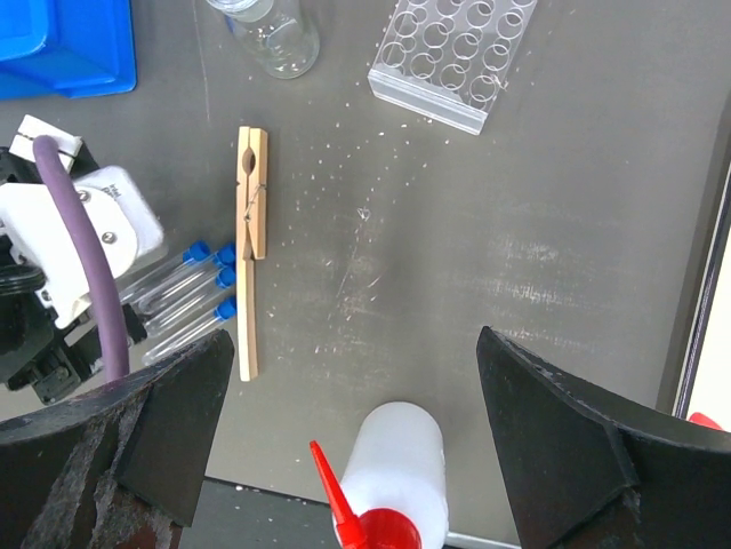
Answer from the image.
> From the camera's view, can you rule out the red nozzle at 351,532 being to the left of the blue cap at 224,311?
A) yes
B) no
A) yes
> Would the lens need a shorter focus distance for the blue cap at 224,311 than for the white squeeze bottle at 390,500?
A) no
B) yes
A) no
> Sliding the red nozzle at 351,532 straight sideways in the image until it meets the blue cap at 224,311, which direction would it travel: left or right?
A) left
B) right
A) left
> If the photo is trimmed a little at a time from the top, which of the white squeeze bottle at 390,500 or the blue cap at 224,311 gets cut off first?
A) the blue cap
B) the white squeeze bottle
A) the blue cap
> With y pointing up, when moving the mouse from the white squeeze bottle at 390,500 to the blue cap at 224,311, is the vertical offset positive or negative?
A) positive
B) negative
A) positive
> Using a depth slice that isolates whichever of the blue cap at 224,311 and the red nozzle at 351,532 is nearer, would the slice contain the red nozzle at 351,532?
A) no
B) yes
B) yes
